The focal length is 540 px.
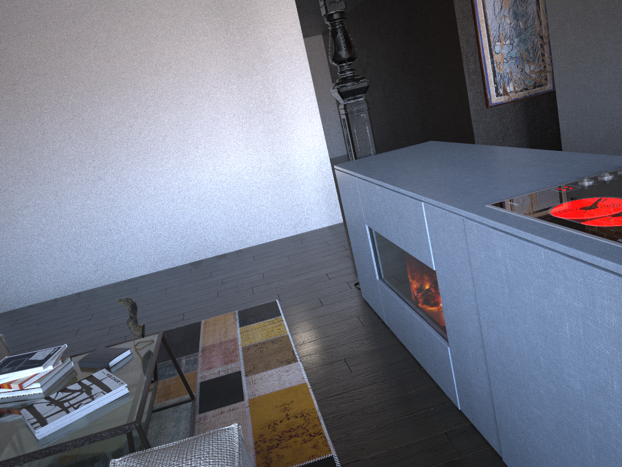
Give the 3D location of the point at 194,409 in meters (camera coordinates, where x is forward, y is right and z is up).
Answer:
(2.41, -0.52, -0.77)

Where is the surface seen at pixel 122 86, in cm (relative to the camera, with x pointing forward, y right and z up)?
(480, -168, 134)

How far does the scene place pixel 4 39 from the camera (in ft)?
15.0

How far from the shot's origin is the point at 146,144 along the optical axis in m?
4.94

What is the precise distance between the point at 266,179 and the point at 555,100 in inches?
121

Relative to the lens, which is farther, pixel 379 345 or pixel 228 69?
pixel 228 69

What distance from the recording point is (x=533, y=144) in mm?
5602

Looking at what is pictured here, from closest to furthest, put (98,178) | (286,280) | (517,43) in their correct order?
1. (286,280)
2. (98,178)
3. (517,43)

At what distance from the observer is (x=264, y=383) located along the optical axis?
255cm

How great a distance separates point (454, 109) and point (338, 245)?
2235 millimetres

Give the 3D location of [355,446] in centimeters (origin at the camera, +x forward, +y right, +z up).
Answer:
(196, 16, -76)

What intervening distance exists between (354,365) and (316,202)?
9.68 ft

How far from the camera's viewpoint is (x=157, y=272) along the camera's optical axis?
5.16 metres

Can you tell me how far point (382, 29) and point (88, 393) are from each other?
6.55 m

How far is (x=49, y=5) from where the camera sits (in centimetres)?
458

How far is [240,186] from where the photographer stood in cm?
516

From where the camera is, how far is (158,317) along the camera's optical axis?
3.87 metres

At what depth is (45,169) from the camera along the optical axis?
190 inches

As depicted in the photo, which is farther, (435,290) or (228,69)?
(228,69)

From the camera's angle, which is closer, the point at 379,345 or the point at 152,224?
the point at 379,345

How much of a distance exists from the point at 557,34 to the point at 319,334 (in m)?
3.32

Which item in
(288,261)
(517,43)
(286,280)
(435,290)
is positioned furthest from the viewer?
(517,43)

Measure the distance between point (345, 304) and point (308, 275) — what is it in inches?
30.5
